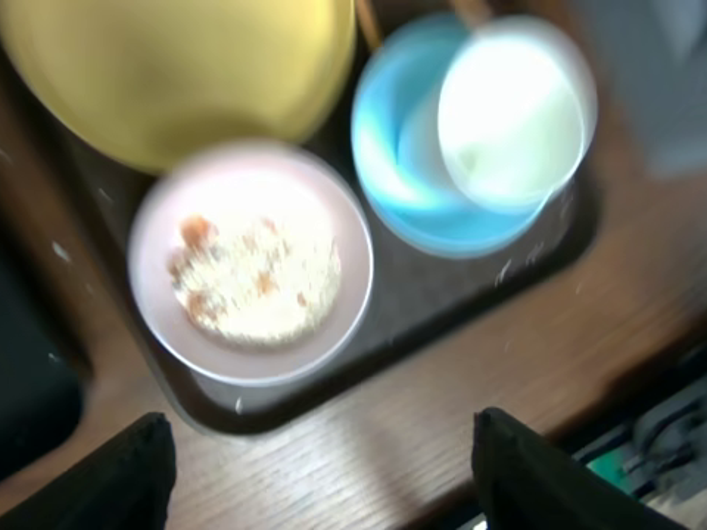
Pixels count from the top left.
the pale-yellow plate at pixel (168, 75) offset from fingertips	left by 8 centimetres, up by 5 centimetres and forward by 22 centimetres
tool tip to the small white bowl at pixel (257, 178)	19 centimetres
